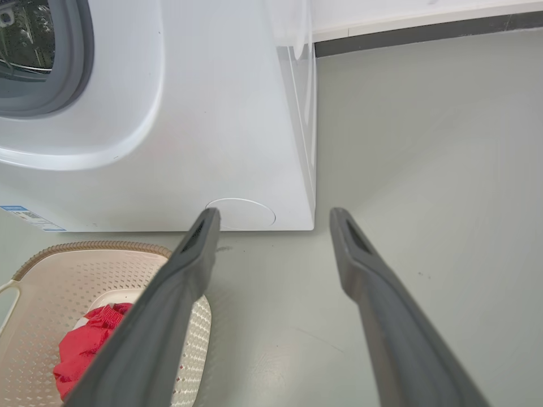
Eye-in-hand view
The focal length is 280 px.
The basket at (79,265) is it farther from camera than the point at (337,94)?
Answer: No.
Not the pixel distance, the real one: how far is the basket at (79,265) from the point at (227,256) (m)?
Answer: 0.247 m.
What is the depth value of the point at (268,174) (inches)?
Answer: 13.9 in.
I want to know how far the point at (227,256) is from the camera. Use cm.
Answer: 53.5 cm.
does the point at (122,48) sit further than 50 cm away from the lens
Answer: No.
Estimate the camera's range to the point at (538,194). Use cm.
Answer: 46.1 cm.
